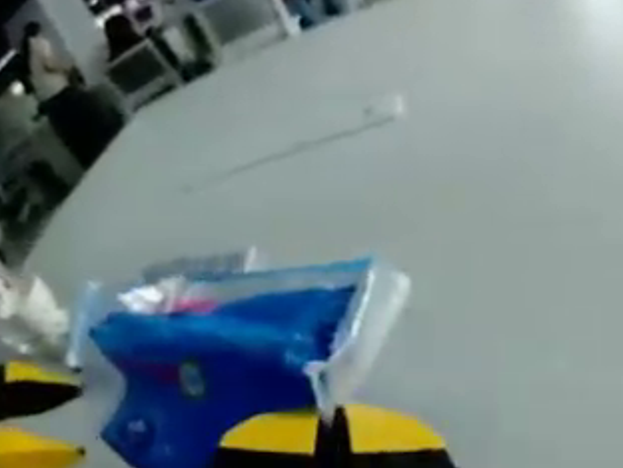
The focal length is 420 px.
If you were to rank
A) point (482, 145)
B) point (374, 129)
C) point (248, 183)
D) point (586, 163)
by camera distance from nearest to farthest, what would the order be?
point (586, 163), point (482, 145), point (374, 129), point (248, 183)

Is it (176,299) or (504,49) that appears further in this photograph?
(504,49)

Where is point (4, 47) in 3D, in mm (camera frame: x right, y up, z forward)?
(-4173, 2457, 4191)

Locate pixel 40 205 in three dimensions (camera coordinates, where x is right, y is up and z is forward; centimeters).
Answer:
(-284.0, 27.7, 378.5)

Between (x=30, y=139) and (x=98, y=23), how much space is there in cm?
213.8

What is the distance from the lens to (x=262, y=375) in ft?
0.438

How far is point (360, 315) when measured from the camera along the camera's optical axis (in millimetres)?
125

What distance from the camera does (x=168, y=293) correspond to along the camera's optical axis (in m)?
0.184

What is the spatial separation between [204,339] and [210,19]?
2279mm

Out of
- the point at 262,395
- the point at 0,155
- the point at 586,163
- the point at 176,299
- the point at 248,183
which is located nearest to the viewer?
the point at 262,395

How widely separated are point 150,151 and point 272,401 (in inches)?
29.54

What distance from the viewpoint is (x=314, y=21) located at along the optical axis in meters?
2.295

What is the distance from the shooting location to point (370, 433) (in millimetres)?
94

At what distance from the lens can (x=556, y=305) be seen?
0.220m

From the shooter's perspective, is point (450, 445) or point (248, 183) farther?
point (248, 183)

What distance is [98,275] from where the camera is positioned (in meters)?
0.501

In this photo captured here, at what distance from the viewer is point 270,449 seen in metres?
0.088

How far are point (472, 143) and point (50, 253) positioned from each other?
0.693 meters

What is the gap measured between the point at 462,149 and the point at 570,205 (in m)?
0.125

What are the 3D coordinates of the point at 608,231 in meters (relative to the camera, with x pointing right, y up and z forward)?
(0.197, 0.000, 0.233)

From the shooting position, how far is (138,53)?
2.413 meters

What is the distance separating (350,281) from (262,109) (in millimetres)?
564
